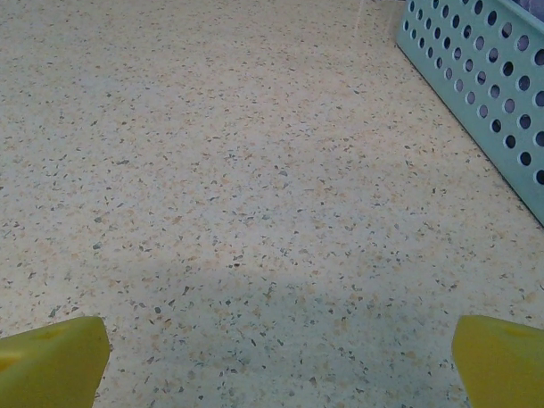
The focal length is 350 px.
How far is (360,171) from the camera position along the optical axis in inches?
8.75

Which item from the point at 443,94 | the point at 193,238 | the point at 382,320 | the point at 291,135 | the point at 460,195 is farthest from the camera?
the point at 443,94

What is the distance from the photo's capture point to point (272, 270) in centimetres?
17.8

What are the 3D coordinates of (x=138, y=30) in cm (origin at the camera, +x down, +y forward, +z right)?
(-15.9, 31.9, -12.2)

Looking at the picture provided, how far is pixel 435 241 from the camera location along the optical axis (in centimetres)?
19.2

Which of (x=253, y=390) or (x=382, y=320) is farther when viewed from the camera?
(x=382, y=320)

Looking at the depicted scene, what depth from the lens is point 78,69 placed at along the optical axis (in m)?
0.279

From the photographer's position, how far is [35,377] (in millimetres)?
69

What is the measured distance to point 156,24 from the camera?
1.074ft

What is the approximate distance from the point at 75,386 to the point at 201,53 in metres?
0.278

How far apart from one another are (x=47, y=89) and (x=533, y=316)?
34.1cm

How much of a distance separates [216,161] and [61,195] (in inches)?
3.61

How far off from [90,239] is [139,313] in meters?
0.052

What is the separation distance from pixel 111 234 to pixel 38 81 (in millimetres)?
164

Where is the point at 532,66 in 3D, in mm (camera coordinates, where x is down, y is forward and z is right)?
(-75, 187, 142)

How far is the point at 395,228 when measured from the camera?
197 mm

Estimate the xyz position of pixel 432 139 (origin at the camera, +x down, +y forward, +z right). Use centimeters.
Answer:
(-4.5, 24.3, 11.3)

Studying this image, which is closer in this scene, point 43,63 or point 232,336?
point 232,336

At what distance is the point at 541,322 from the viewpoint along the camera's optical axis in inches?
6.55

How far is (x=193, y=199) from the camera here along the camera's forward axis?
0.668 ft

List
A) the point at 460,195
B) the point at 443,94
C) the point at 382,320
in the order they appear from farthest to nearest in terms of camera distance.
the point at 443,94
the point at 460,195
the point at 382,320

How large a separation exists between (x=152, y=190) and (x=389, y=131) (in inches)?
6.50

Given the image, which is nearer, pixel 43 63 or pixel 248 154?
pixel 248 154
